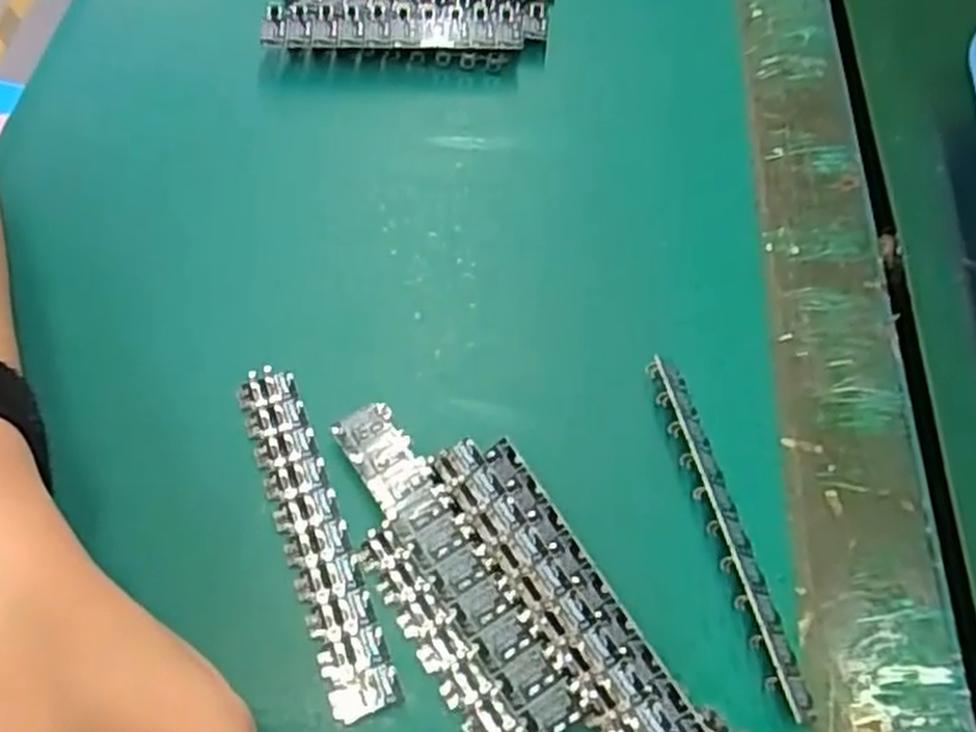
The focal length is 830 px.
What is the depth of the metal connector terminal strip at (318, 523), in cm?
24.9
